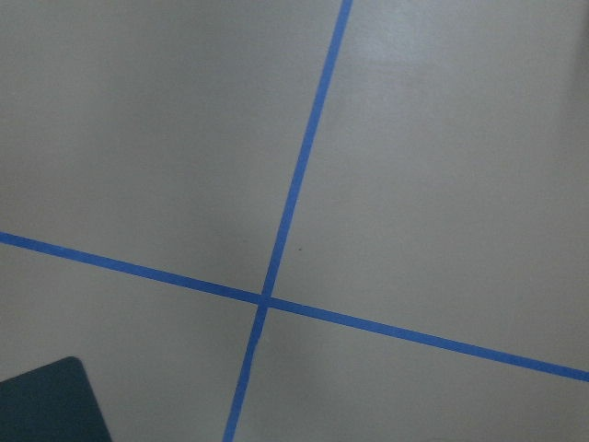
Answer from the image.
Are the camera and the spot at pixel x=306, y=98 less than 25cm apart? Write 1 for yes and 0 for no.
0
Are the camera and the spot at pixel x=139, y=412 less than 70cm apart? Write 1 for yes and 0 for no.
1
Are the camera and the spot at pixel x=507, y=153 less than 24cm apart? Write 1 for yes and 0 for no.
0
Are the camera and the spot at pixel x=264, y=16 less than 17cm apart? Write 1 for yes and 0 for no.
0
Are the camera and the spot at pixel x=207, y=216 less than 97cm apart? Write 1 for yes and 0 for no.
1
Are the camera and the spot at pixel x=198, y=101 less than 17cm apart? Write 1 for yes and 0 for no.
0
